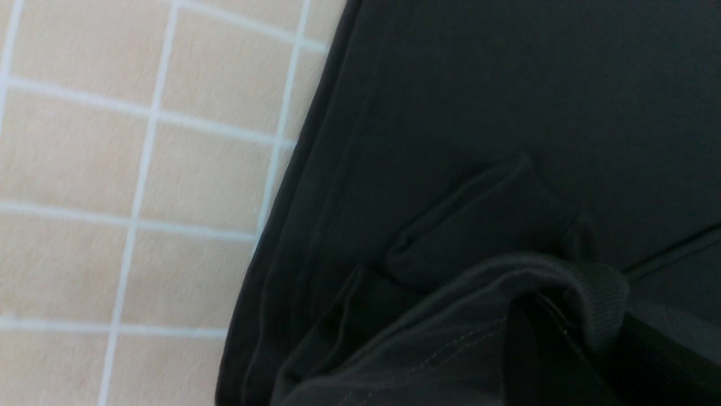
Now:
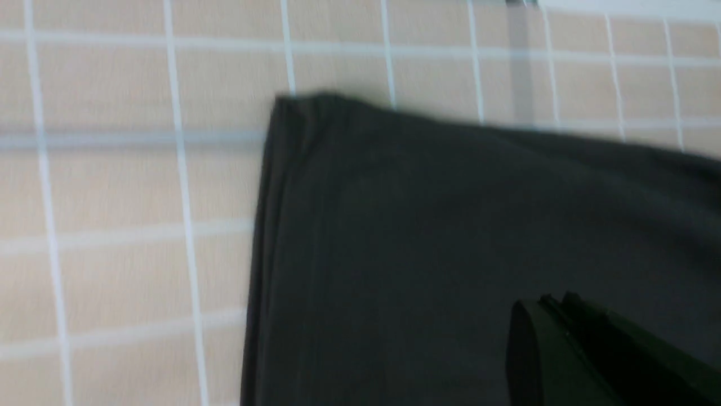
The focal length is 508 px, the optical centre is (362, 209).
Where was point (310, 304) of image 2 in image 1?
[392, 23]
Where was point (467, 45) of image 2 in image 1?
out of view
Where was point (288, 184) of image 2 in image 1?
out of view
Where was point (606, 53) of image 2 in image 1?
out of view
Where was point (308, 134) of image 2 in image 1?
out of view
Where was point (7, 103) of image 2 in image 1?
out of view
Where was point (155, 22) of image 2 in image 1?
out of view
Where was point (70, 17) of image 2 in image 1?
out of view
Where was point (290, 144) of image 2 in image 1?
out of view
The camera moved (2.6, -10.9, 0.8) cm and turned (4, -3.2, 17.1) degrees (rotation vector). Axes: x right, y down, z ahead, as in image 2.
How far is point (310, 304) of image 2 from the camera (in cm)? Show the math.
Same point in image 1: (392, 23)
Lens distortion: small
With the camera's turn undone = (392, 23) rotated by (-4, 3.2, -17.1) degrees = (369, 57)
Shift in y = 57 - 304 = -247 px
Pixels from centre = 57 - 209 = -152 px
Depth = (focal length · move down - pixels from centre · move ahead) / shift = (508 · (-10.9) - (-152) · 0.8) / (-247) = (-5537.2 - (-121.6)) / (-247) = -5415.6 / (-247) = 21.9 cm
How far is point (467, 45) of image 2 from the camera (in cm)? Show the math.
Same point in image 1: out of view, so can't triangulate
Estimated depth ≈ 25.2 cm
